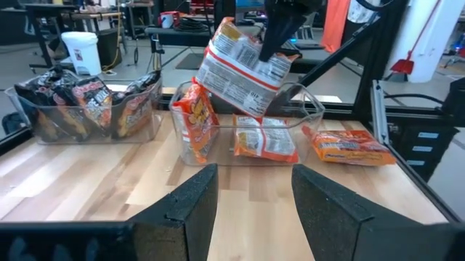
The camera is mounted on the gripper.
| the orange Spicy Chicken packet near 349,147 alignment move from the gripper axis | 188mm right; 107mm down |
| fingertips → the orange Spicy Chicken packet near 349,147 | 351mm |
